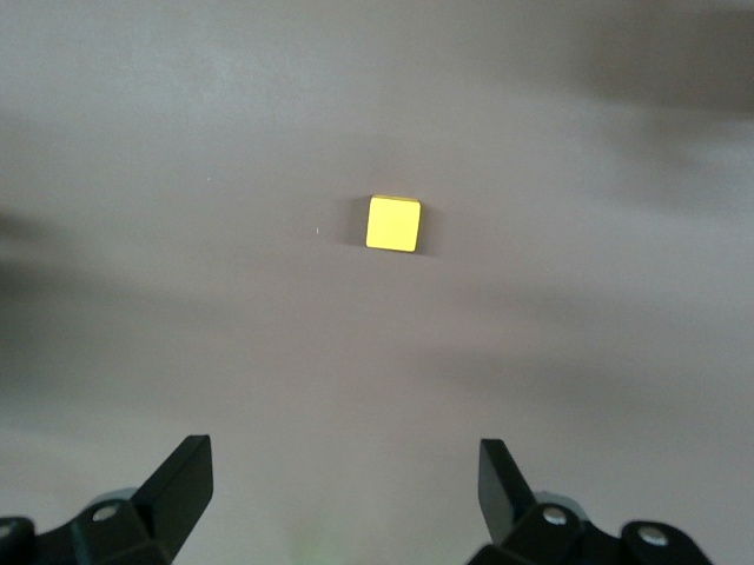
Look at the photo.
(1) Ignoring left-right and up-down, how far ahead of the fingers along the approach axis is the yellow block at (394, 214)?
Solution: Estimated 12.0 inches.
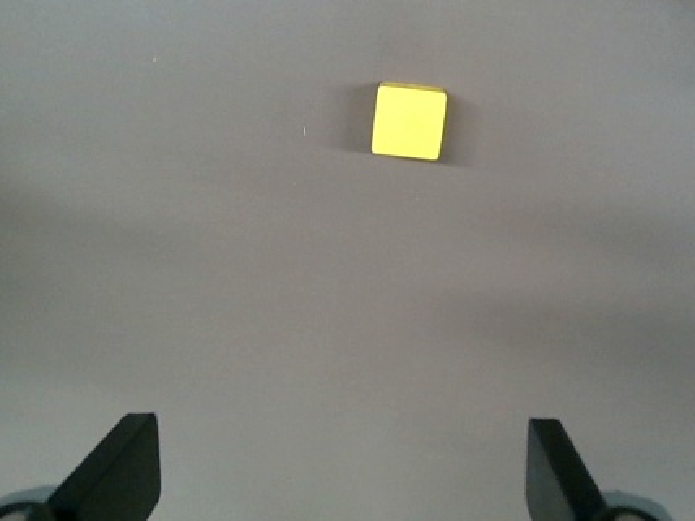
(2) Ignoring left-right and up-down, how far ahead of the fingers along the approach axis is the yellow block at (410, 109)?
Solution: Estimated 12.0 inches.
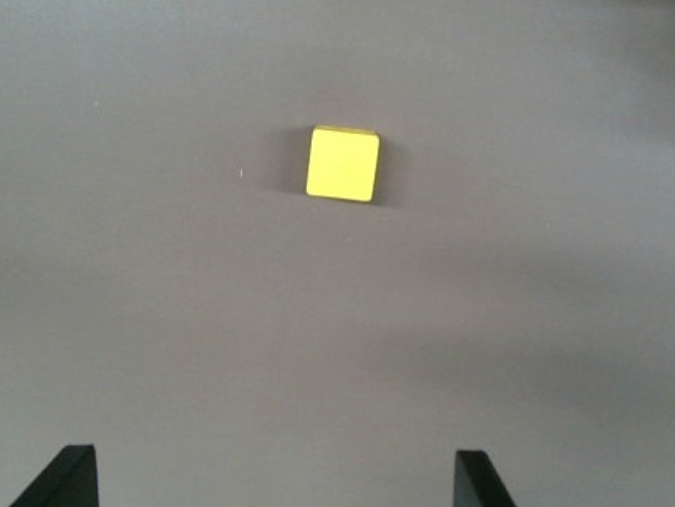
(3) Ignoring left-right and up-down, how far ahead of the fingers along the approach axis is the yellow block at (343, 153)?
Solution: Estimated 12.0 inches.
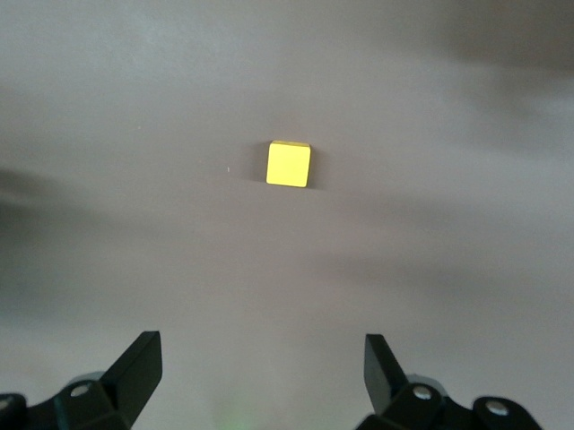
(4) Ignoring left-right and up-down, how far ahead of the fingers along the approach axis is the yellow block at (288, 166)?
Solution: Estimated 10.8 inches.
